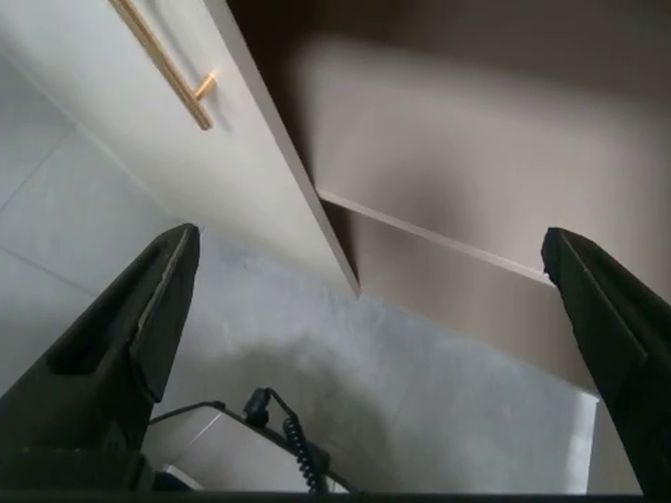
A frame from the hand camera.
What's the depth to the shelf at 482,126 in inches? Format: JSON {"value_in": 20.6}
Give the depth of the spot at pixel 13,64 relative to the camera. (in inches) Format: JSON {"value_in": 23.3}
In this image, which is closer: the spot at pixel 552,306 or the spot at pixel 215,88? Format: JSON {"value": "spot at pixel 215,88"}
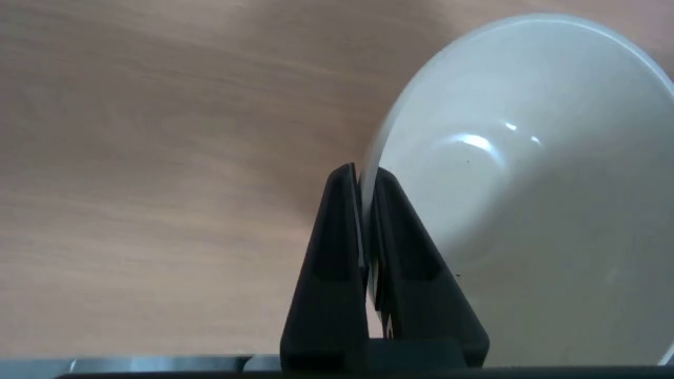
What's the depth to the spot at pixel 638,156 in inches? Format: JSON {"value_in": 6.0}
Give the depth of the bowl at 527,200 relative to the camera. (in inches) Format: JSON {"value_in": 7.2}
